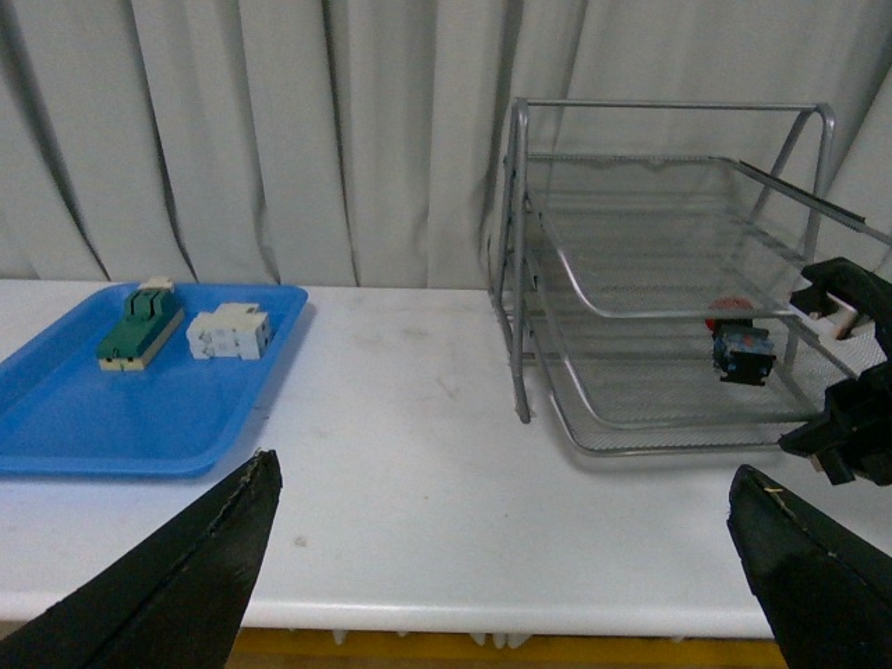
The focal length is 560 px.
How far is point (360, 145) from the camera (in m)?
0.623
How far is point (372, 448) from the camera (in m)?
0.485
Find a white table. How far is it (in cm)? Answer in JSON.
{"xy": [406, 475], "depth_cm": 45.7}
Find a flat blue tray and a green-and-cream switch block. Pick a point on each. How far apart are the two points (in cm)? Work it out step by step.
Flat blue tray: pixel (127, 404), depth ≈ 52.9 cm
Green-and-cream switch block: pixel (141, 325), depth ≈ 58.2 cm
Difference in the image plane ≈ 7.9 cm
Depth difference = 58.2 − 52.9 = 5.3 cm
Distance = √(difference in the image plane² + depth difference²) = √(7.9² + 5.3²) = 9.5 cm
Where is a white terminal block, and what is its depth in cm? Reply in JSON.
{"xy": [230, 333], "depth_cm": 56.7}
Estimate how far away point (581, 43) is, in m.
0.567
